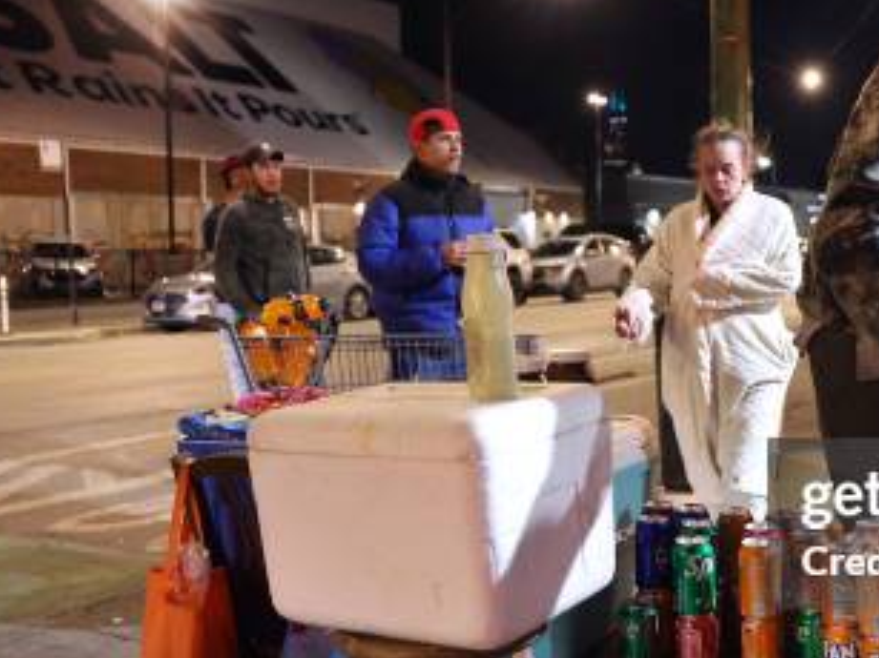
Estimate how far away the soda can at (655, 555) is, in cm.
255.3
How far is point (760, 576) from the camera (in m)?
2.34
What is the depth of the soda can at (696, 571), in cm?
241.2
